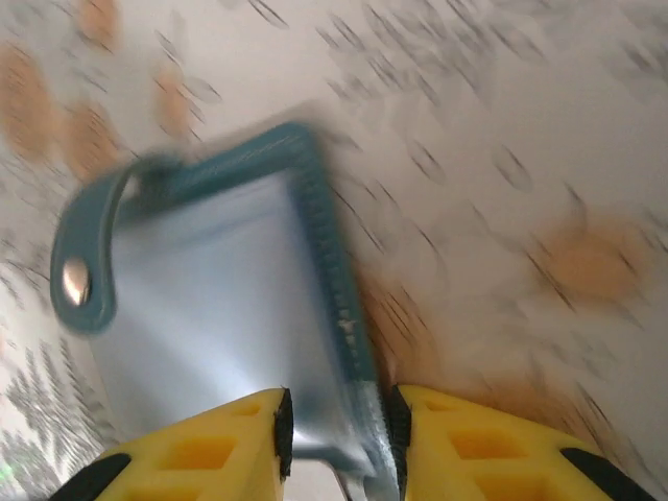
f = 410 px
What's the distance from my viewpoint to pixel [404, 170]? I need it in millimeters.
82 mm.
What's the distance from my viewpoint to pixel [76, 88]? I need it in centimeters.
13 cm.
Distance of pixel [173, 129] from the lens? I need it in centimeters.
11 cm.
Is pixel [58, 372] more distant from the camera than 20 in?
No.
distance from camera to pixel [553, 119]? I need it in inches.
3 in.
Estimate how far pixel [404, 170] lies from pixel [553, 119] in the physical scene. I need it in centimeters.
3 cm.
